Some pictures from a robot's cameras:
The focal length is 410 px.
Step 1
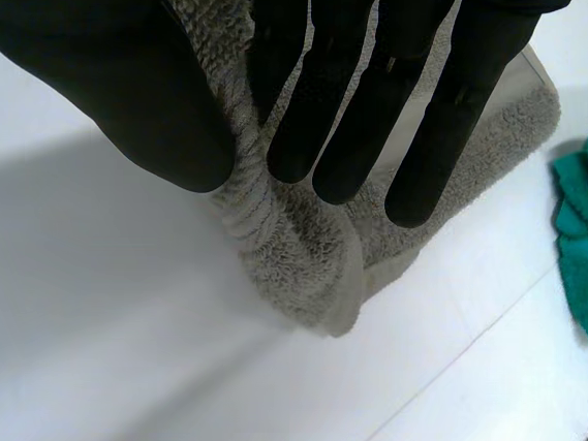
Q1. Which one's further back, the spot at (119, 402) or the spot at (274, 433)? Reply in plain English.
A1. The spot at (274, 433) is farther.

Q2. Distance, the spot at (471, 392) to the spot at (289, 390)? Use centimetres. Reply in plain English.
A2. 13.6 centimeters or so.

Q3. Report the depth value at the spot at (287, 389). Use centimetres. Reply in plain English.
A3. It's 20.5 centimeters away.

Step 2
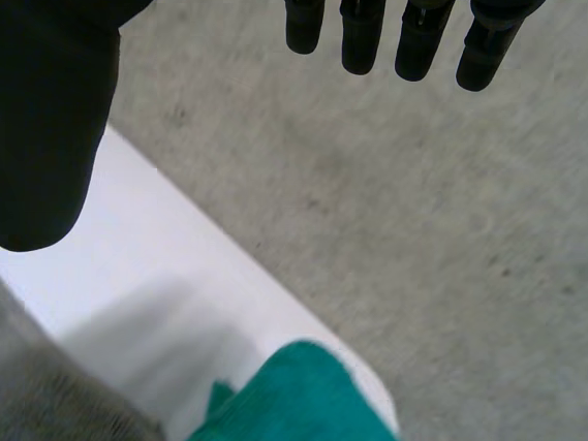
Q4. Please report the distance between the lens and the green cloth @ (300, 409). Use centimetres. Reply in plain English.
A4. Close to 22.4 centimeters.

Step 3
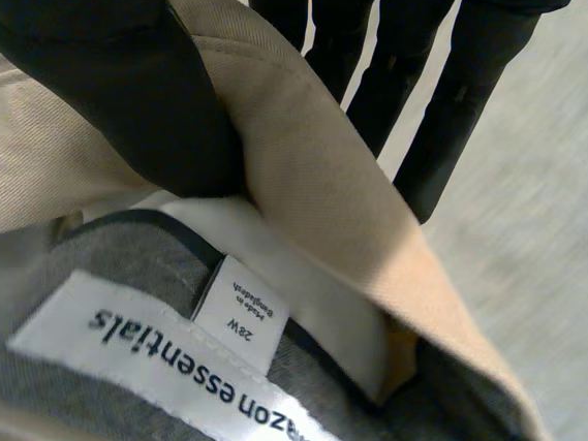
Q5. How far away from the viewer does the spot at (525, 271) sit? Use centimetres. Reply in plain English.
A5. Looks like 55.2 centimeters.

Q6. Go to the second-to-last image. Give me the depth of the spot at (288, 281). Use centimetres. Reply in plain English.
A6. 53.7 centimeters from the camera.

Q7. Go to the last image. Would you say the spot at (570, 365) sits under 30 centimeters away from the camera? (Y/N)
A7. N

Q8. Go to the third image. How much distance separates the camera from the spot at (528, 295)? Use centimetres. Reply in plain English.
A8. Depth: 55.4 centimeters.

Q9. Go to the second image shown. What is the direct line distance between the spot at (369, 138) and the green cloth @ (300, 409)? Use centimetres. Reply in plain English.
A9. The distance is about 34.8 centimeters.

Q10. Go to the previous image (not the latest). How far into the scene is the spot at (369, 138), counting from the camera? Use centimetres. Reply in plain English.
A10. 49.3 centimeters, roughly.

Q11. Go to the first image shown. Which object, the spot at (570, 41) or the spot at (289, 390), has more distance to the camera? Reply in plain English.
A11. It would be the spot at (570, 41).

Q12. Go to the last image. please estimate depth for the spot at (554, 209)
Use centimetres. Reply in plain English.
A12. Somewhere near 53.1 centimeters.

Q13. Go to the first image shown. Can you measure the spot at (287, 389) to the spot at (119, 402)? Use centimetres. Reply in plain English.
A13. They're about 7.9 centimeters apart.

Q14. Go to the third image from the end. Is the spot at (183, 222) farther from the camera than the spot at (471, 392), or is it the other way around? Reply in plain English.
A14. The spot at (471, 392) sits farther back.

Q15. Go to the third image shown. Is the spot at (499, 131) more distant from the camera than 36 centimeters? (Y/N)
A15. Y

